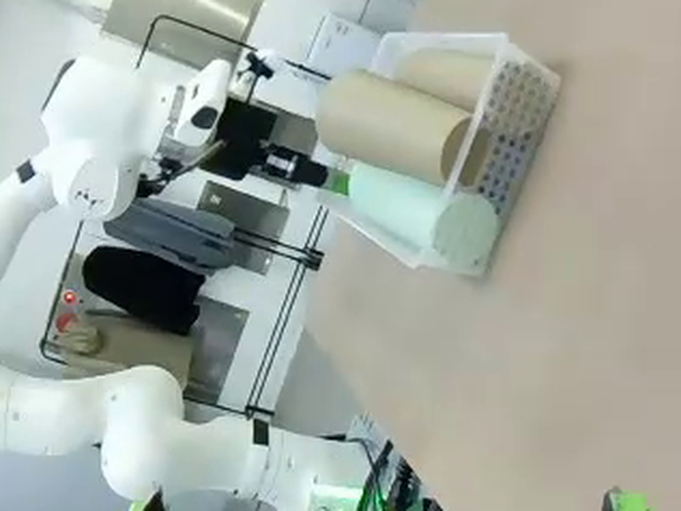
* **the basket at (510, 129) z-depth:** 65.0 cm.
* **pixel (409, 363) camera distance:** 77.9 cm.
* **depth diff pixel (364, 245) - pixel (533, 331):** 49.3 cm.
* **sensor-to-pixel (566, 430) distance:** 49.0 cm.
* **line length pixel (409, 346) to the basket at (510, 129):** 25.8 cm.
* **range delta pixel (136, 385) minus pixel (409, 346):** 27.1 cm.
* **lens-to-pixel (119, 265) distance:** 419.0 cm.
